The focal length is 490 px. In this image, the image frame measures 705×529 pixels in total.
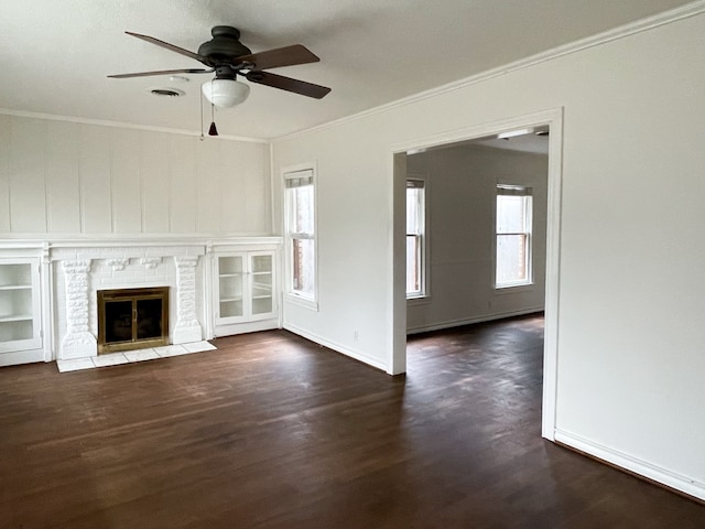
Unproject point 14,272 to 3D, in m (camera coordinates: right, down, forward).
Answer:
(-3.55, 0.09, 5.15)

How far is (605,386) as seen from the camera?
3057mm

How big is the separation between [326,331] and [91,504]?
3445 millimetres

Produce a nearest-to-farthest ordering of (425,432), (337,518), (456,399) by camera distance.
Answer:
(337,518) → (425,432) → (456,399)

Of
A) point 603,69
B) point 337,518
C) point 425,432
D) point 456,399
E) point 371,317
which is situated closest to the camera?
point 337,518

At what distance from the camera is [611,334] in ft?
9.87

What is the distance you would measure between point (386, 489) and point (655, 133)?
2.51 metres

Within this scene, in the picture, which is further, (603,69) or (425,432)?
(425,432)

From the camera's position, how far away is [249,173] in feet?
22.1

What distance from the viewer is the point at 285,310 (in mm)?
6777

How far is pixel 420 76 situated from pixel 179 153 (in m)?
3.58

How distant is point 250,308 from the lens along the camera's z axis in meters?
6.62

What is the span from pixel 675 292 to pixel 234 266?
16.6 feet

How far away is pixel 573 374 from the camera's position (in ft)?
10.6

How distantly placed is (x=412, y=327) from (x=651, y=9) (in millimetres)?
4629

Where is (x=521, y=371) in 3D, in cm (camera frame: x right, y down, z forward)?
(171, 108, 495)

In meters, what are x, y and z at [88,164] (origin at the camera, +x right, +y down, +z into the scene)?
(-2.99, -1.13, 5.55)

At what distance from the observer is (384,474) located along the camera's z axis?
115 inches

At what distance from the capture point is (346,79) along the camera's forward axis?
388cm

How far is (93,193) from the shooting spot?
18.4ft

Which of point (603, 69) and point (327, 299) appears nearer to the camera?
point (603, 69)

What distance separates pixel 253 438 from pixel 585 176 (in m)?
2.82

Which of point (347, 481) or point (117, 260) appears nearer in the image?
point (347, 481)
